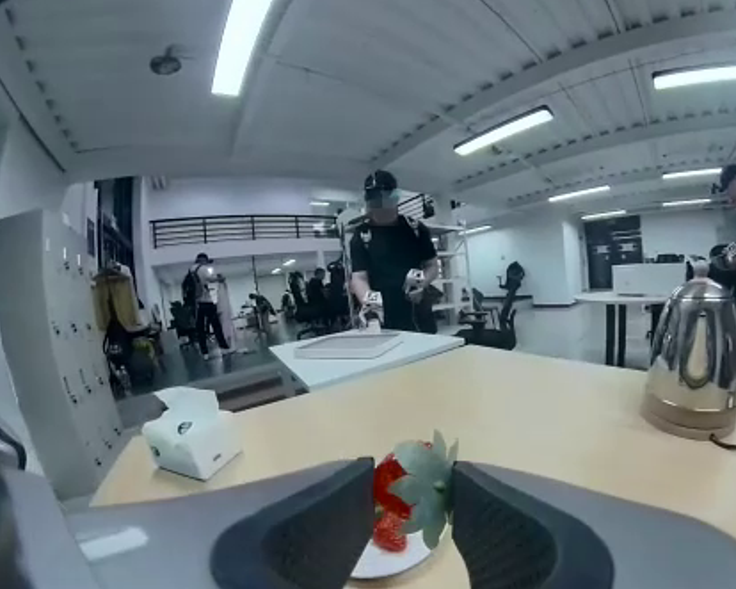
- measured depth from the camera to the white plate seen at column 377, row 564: 0.16 m.
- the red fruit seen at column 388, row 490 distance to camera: 0.09 m.
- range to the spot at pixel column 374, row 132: 3.02 m.
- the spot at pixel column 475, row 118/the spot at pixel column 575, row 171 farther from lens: The spot at pixel column 575, row 171.
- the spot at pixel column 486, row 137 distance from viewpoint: 2.48 m.
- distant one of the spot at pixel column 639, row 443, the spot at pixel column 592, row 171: The spot at pixel column 592, row 171.
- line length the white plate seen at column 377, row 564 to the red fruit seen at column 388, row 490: 0.15 m.
